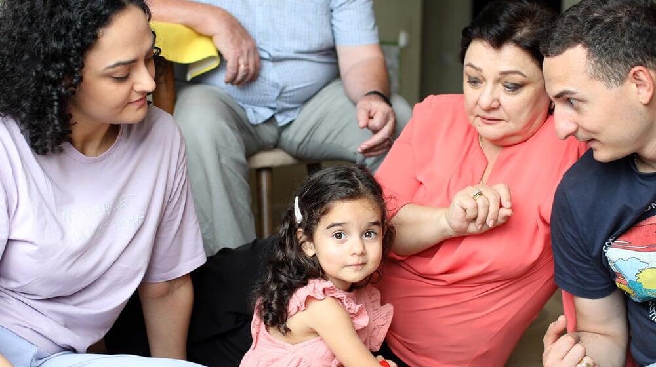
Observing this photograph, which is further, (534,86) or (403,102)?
(403,102)

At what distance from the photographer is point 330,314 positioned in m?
1.52

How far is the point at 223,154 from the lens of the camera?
2.24 metres

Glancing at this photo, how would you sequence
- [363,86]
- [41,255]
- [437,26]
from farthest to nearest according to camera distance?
[437,26] > [363,86] > [41,255]

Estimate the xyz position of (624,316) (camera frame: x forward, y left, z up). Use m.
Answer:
(1.54, -0.58, -0.26)

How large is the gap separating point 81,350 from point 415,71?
3.46m

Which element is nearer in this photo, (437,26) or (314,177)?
(314,177)

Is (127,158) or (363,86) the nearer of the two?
(127,158)

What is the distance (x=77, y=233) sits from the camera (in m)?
1.50

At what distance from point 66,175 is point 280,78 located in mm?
1023

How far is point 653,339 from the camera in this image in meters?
1.46

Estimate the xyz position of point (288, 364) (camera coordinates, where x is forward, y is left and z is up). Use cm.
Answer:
(154, 8, -35)

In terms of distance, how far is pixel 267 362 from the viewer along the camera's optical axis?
158cm

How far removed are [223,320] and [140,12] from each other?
2.46 ft

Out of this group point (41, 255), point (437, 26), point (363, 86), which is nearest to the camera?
point (41, 255)

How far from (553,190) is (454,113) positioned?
30 centimetres

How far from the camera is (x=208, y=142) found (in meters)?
2.23

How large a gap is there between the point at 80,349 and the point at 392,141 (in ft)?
3.53

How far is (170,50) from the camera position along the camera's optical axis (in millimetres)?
2215

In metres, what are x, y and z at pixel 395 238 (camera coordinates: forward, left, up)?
(1.70, -0.14, -0.12)

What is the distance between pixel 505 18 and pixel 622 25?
315 millimetres

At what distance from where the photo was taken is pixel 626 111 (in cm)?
129

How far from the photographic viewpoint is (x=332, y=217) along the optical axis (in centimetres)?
154
